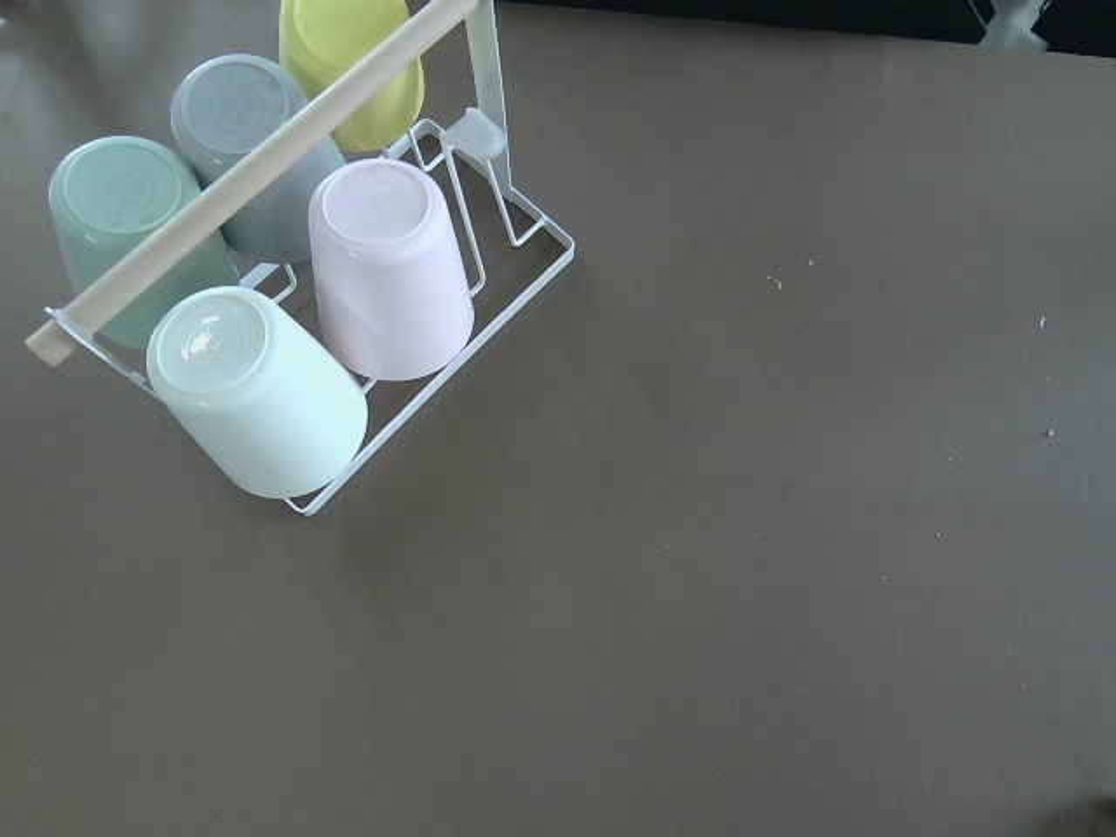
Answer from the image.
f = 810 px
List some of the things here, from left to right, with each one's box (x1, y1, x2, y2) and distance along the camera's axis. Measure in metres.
white wire cup rack: [28, 0, 575, 516], 0.344 m
light green cup: [49, 136, 239, 349], 0.329 m
white cup: [146, 288, 368, 499], 0.316 m
light gray cup: [171, 54, 344, 263], 0.343 m
yellow cup: [279, 0, 425, 152], 0.356 m
white cup: [309, 159, 474, 380], 0.335 m

